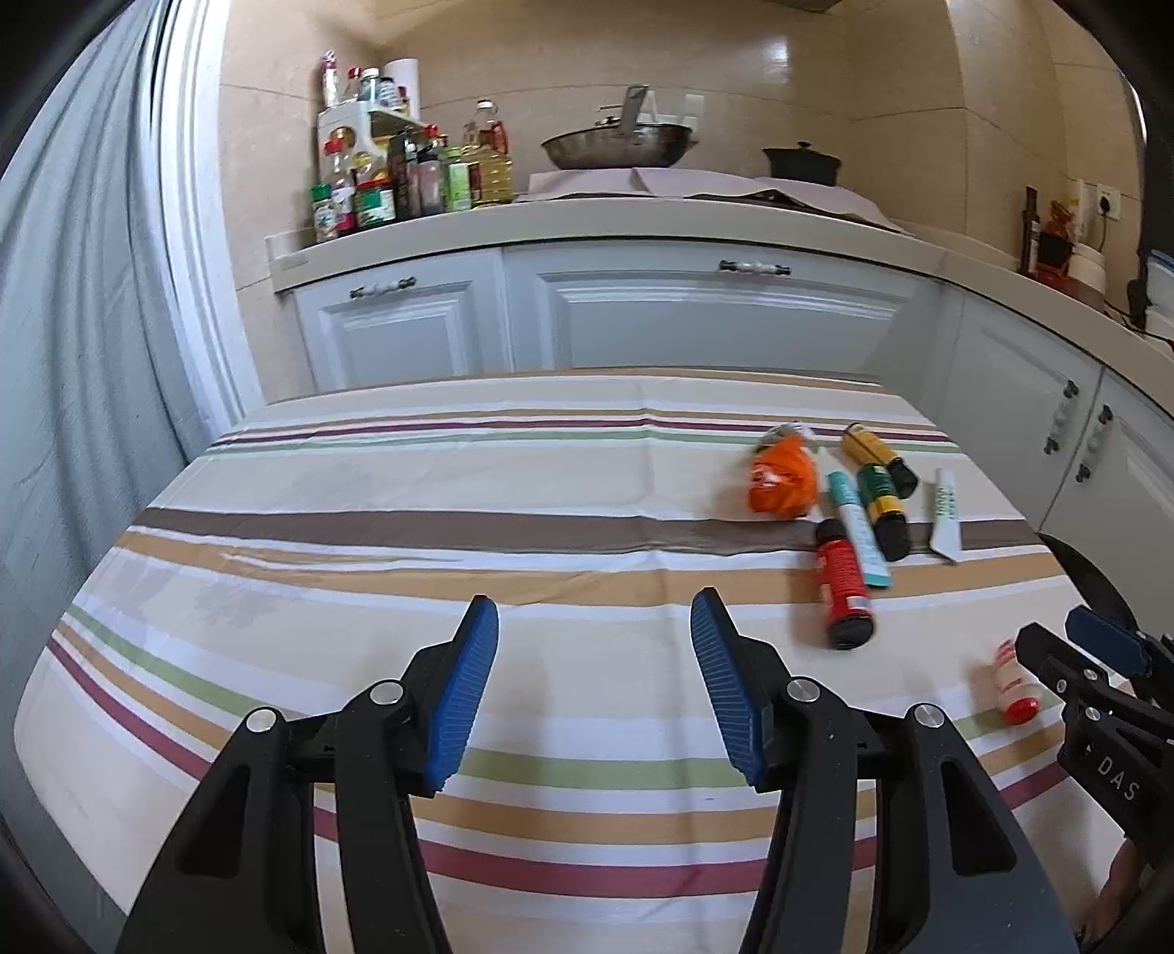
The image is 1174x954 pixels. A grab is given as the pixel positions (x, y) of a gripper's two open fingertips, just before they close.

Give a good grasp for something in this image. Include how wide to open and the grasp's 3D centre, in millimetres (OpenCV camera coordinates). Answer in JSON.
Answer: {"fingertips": [[796, 583], [870, 586]], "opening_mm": 42, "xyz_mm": [119, 46, 197]}

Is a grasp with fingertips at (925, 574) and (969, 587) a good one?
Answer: No

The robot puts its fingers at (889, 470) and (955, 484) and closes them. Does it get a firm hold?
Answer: No

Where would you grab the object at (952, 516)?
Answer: [[919, 503], [967, 524]]

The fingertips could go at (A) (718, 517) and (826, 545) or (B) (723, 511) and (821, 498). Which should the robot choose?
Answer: B

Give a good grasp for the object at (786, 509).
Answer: [[730, 489], [828, 514]]

